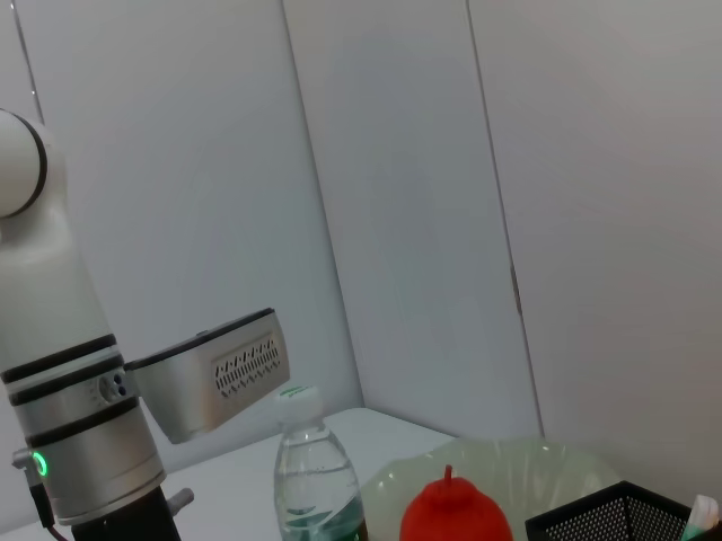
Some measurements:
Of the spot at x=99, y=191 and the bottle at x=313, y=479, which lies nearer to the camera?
The bottle at x=313, y=479
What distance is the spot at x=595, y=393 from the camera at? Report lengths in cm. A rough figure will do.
Approximately 61 centimeters
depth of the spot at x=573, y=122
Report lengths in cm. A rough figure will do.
Approximately 56 centimeters
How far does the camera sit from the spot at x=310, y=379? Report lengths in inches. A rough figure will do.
Approximately 40 inches
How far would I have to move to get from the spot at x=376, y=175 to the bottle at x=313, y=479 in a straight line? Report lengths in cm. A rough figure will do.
Approximately 47 centimeters
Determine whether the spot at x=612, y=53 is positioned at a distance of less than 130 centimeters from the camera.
Yes
